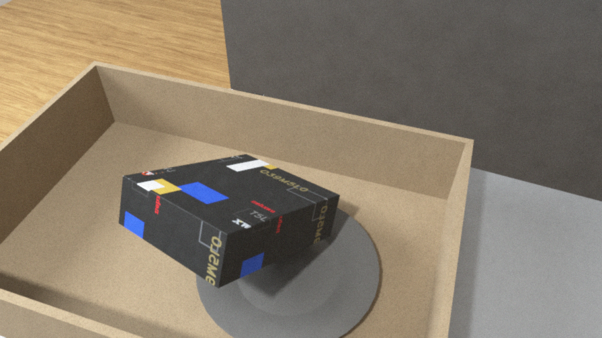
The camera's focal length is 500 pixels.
From the viewpoint of this photo, point [175, 184] is 0.575 meters away.
The extra depth of point [446, 61] over the box at [226, 214] is 0.560 meters.
Comparing how far point [366, 269] and point [103, 102] are from the camera, the nearer is point [366, 269].
From the lens, point [271, 84] is about 1.319 meters away.
Point [66, 77] appears at a camera distance of 2.552 meters.
As the crow flies, point [103, 102] to point [366, 269] is 0.519 meters.
